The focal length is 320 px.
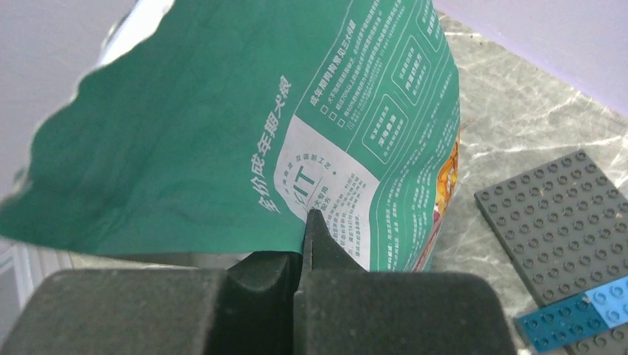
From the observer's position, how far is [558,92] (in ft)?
1.357

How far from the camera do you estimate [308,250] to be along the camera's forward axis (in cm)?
9.4

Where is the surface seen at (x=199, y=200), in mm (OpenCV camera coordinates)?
(-37, 7, 99)

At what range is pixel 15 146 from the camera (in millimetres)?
432

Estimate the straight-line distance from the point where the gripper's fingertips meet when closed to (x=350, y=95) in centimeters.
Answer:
6.1

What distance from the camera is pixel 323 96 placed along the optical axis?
14.3cm

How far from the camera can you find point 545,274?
1.041 feet

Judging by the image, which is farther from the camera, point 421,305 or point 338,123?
point 338,123

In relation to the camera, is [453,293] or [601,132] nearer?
[453,293]

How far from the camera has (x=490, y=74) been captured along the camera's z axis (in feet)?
1.469

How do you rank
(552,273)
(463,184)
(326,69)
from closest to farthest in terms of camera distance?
(326,69) → (552,273) → (463,184)

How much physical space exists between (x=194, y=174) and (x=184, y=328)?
0.076m

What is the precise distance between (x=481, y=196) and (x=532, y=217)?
0.178 feet

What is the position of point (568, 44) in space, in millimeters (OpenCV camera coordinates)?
(305, -161, 390)

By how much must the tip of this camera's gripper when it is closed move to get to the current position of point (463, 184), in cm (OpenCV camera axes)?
(18.2, -0.8, 24.4)

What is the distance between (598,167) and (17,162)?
2.416 feet

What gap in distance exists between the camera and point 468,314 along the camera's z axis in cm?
3.1

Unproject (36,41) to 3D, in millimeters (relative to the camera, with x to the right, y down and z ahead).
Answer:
(-329, -156, 370)

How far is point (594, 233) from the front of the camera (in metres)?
0.322

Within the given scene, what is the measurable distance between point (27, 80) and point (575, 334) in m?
0.650

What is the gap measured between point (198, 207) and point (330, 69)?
84 mm

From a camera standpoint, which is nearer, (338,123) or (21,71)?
(338,123)

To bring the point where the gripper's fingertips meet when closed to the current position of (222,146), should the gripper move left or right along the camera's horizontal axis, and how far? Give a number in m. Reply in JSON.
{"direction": "left", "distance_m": 0.027}

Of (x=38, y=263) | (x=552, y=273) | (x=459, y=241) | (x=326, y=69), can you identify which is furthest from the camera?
(x=38, y=263)

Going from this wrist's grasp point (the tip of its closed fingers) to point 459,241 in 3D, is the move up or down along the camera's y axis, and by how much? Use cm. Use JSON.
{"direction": "down", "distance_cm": 5.6}

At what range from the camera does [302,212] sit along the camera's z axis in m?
0.132

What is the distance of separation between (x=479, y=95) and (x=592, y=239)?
0.218 m
